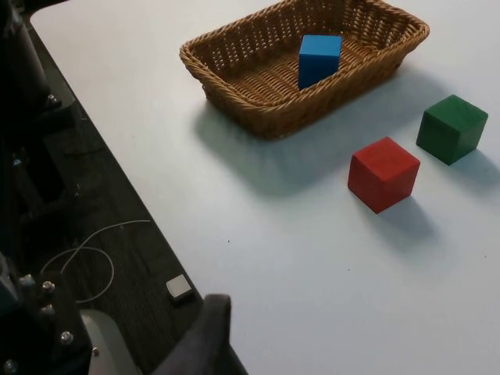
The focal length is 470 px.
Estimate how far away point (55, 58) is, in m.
0.742
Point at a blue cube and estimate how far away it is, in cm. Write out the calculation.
Location: (320, 50)
Opposite edges: (299, 60), (338, 63)
Size in pixels = √((338 − 299)² + (63 − 60)²) = 39 px
Actual size ≈ 4.9 cm
Depth = focal length × actual size / size in pixels = 470 × 4.9 / 39 = 59.1 cm
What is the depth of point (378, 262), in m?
0.456
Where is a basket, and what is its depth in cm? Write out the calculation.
Location: (244, 62)
Opposite edges: (209, 100), (409, 15)
Size in pixels = √((409 − 209)² + (100 − 15)²) = 217 px
Actual size ≈ 28.9 cm
Depth = focal length × actual size / size in pixels = 470 × 28.9 / 217 = 62.6 cm
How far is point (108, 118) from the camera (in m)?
0.634
